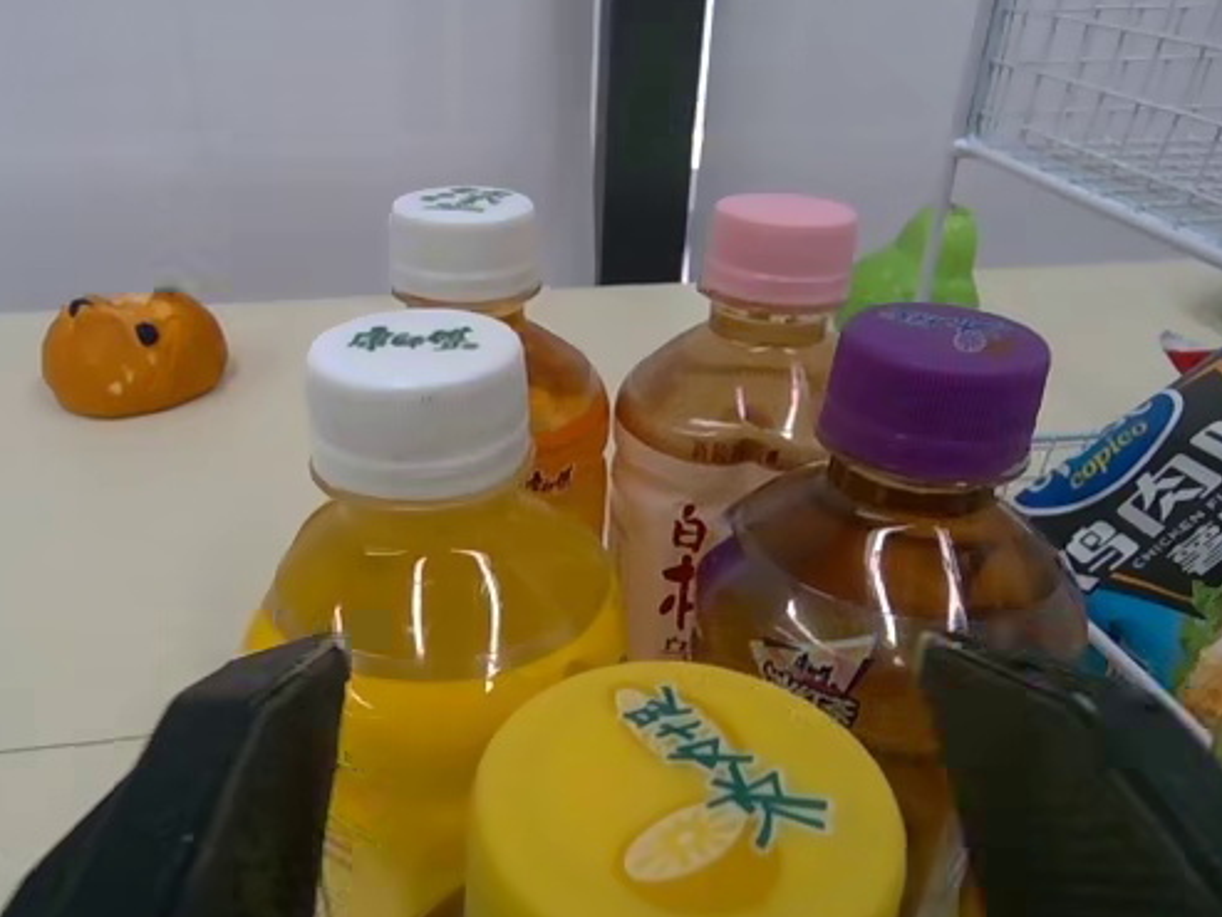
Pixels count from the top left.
Q1. Relative to the photo, should the yellow bottle be pushed down or up so it arrives at the yellow cap @ [685, 853]?
A1. down

Q2. Picture-wise, does getting the yellow bottle to the orange toy require moving it down or up?
A2. up

Q3. With the camera as the reference point, is the yellow cap @ [685, 853] farther or closer than the orange toy?
A3. closer

